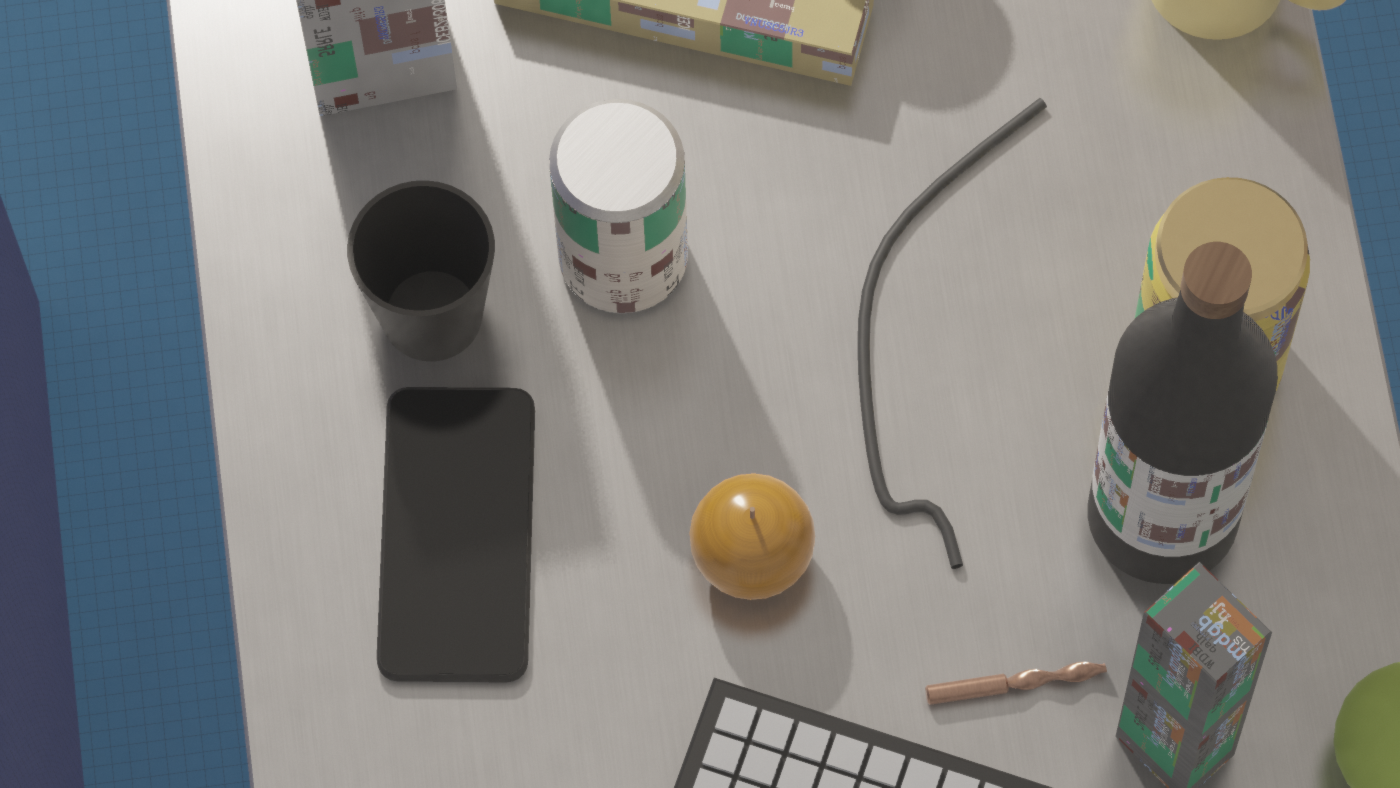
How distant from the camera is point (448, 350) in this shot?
2.377 m

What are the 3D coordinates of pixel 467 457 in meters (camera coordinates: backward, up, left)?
(-2.362, -0.032, 0.116)

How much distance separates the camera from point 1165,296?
88.97 inches

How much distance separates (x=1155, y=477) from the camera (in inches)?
87.17

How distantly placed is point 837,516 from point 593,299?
166mm

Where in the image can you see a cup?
(424, 266)

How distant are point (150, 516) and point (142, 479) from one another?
2.7 centimetres

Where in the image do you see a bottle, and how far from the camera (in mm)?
(1183, 424), 2160 mm

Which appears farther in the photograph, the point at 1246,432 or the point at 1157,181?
the point at 1157,181

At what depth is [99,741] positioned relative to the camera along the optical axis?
122.04 inches

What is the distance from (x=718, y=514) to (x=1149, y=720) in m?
0.232

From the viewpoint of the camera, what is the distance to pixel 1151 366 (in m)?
2.152

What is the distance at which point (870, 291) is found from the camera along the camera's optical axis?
2396mm

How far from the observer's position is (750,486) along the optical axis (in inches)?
90.83

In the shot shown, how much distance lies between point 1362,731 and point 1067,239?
0.316 meters

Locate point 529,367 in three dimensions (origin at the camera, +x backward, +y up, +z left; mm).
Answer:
(-2389, 13, 86)

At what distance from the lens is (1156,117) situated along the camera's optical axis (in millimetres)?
2437

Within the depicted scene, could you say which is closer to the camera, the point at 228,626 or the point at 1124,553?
the point at 1124,553

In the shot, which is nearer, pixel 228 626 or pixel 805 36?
pixel 805 36
